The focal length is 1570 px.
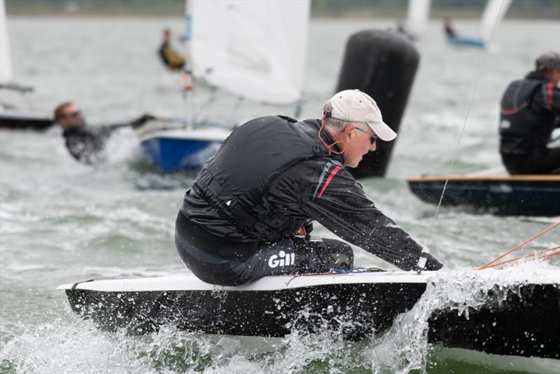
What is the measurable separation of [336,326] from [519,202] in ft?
19.5

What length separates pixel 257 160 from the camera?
6.13 meters

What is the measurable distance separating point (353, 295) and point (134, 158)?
10.8 meters

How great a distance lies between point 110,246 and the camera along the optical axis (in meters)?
11.0

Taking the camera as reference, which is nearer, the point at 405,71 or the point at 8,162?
the point at 405,71

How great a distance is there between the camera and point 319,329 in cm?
664

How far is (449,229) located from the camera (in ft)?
39.2

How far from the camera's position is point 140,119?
16922 millimetres

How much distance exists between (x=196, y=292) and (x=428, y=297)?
1140 mm

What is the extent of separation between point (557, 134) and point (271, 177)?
785 cm

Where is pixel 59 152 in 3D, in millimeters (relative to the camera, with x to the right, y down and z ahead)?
(-2665, -419, 19016)

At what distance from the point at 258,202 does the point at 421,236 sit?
18.5 feet

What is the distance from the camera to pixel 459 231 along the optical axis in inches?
467

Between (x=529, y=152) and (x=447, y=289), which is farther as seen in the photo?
(x=529, y=152)

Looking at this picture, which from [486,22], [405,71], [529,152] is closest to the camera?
[529,152]

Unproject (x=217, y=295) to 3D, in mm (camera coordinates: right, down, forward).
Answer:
(-272, 470, 6820)

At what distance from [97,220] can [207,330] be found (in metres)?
5.47

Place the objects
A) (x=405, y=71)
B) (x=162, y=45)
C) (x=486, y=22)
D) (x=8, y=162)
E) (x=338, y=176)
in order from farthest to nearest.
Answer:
(x=486, y=22) → (x=162, y=45) → (x=8, y=162) → (x=405, y=71) → (x=338, y=176)

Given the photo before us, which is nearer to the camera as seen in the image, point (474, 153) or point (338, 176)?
point (338, 176)

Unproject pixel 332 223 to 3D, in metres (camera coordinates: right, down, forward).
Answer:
(0.21, 0.14, 6.16)

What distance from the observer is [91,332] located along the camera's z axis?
289 inches

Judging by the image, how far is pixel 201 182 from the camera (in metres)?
6.41

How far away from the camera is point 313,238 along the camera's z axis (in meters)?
7.00
